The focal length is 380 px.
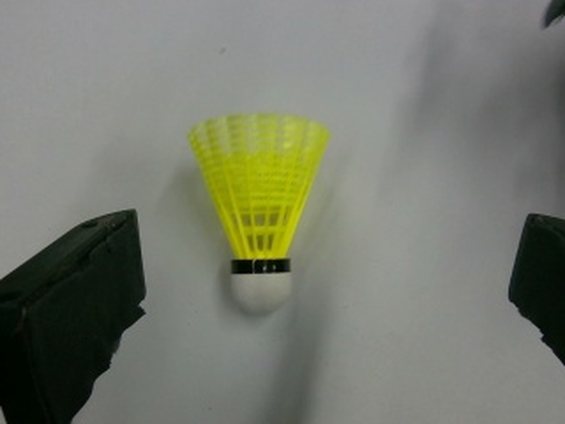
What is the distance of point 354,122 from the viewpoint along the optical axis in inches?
8.48

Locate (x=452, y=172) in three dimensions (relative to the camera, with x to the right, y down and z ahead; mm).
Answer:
(93, -22, 207)

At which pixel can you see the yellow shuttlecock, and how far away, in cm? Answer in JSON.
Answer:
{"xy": [260, 205], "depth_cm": 15.3}

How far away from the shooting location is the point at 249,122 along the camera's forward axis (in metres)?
0.145

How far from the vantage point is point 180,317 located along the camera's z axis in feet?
0.565

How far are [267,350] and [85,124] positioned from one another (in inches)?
5.92

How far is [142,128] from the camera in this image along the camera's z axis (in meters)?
0.207

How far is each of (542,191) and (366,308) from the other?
121 mm

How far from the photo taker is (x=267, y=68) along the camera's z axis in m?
0.226

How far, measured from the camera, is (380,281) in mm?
183

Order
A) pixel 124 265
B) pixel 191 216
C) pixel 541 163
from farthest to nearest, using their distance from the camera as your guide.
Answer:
pixel 541 163 → pixel 191 216 → pixel 124 265

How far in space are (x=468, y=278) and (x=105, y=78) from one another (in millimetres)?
222

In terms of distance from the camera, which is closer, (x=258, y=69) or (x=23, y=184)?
(x=23, y=184)

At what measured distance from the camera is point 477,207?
0.200 metres

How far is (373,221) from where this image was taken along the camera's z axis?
0.194 meters

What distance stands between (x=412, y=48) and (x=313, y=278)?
0.524ft

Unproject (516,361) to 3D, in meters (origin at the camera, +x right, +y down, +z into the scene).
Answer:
(0.108, 0.069, 0.173)

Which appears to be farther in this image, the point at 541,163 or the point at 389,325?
the point at 541,163
